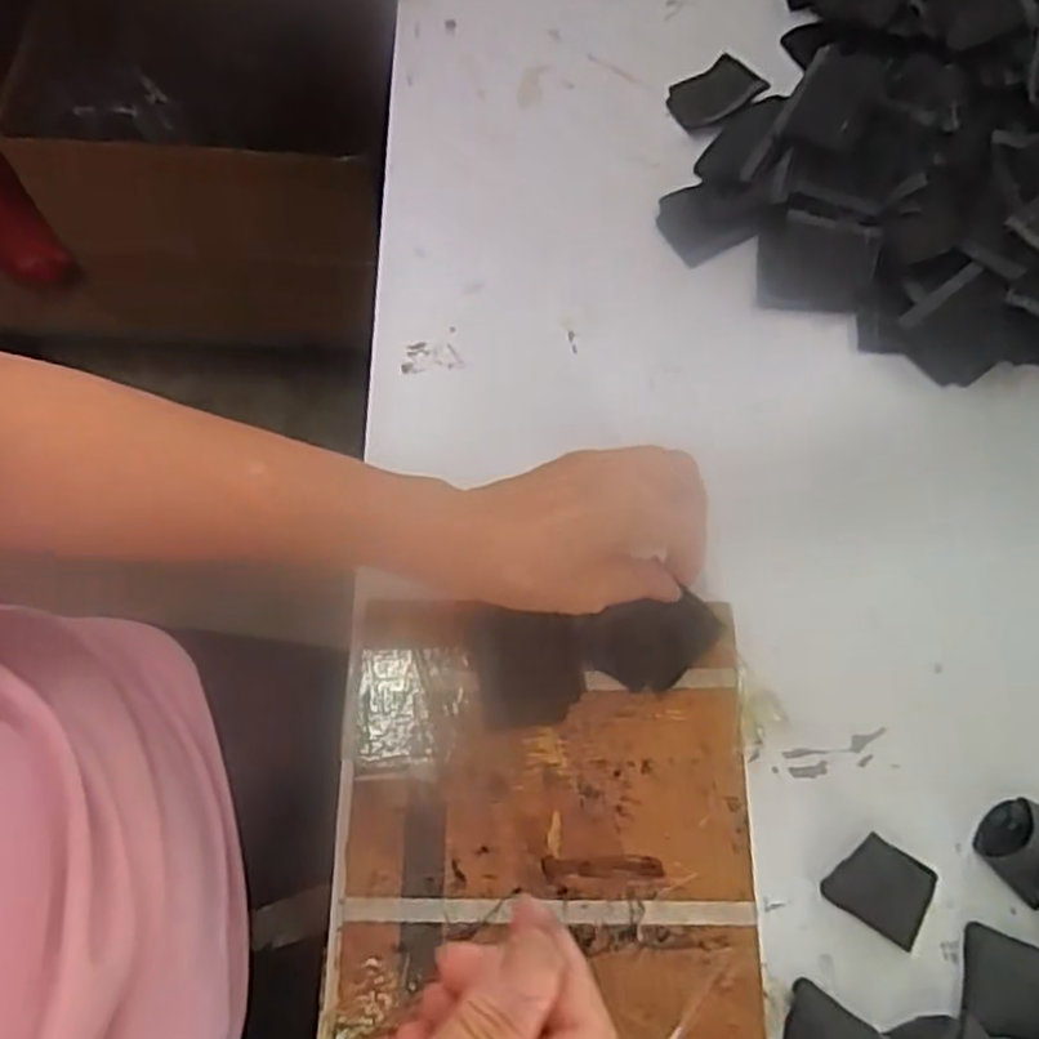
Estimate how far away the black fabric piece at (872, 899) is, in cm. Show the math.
Opposite edges: (824, 878), (916, 937)
Real size ≈ 4.9 cm
Size in pixels = √((916 - 824)² + (937 - 878)²) = 109 px
Focal length ≈ 860 px
Depth = focal length · real size / size in pixels = 860 · 4.9 / 109 = 38.7 cm
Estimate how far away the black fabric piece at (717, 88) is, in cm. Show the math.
Opposite edges: (673, 118), (752, 70)
Real size ≈ 5.8 cm
Size in pixels = √((752 - 673)² + (118 - 70)²) = 92 px
Depth = focal length · real size / size in pixels = 860 · 5.8 / 92 = 54.2 cm
